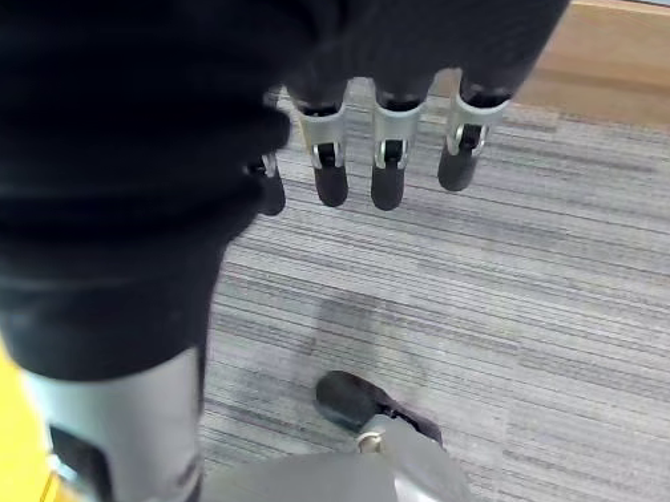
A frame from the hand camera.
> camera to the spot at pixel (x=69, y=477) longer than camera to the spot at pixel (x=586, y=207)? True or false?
False
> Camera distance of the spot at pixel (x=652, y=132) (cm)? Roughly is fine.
58 cm
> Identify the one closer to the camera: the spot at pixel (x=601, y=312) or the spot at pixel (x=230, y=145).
The spot at pixel (x=230, y=145)
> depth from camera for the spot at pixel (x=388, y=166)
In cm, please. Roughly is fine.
21 cm
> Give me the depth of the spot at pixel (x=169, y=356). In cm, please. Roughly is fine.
6 cm
